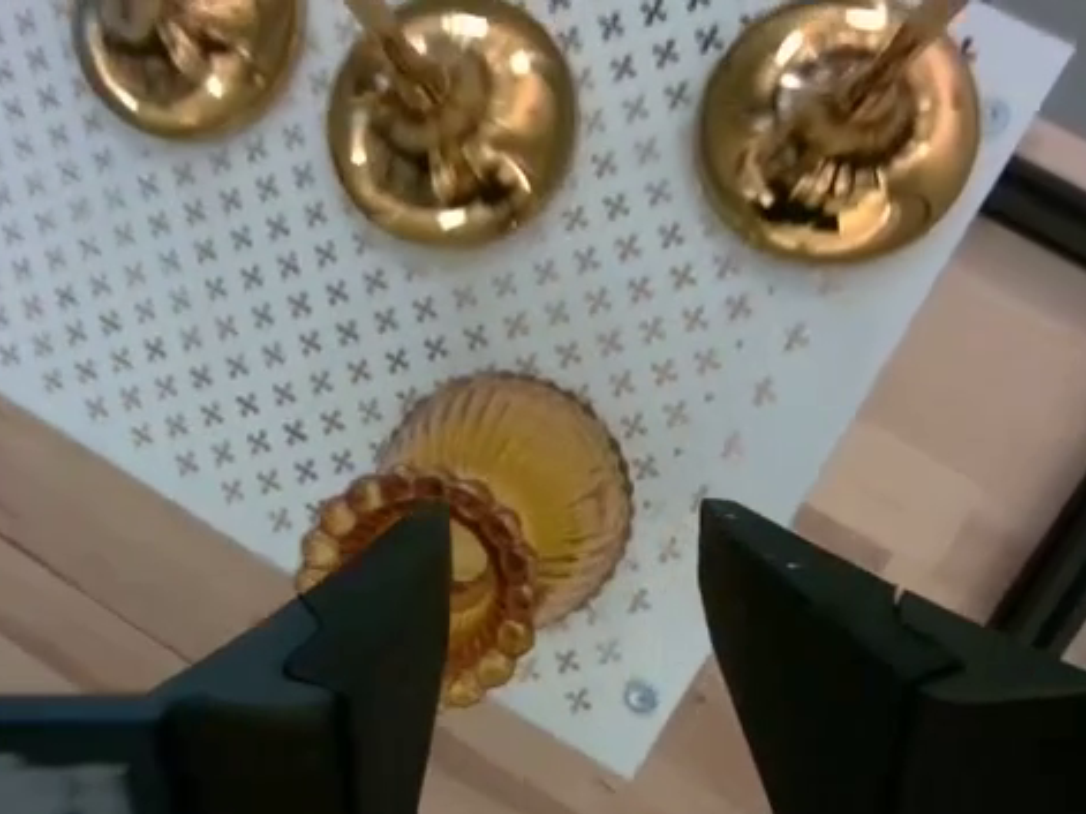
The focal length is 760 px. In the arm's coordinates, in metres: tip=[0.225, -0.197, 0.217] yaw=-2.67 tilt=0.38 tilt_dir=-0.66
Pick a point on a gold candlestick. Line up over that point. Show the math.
Gold candlestick: at (455, 88)
Spot straight below the gripper: (617, 486)
Gap right in the picture ≈ -0.039 m
Gap up in the picture ≈ 0.096 m
Picture right, in the arm's axes = (cos(yaw), sin(yaw)) = (cos(-2.67), sin(-2.67)) = (-0.891, -0.454)
Picture up, in the arm's axes = (-sin(yaw), cos(yaw)) = (0.454, -0.891)
Move = gap right × picture right + gap up × picture up = -0.039 × (-0.891, -0.454) + 0.096 × (0.454, -0.891) = (0.078, -0.068) m
Goal = tip + move = (0.225, -0.197) + (0.078, -0.068) = (0.303, -0.265) m
Length of the move = √(0.078² + (-0.068)²) = 0.103 m
Lined up before moving (within 0.02 m)? 0.103 ≥ 0.02, so no
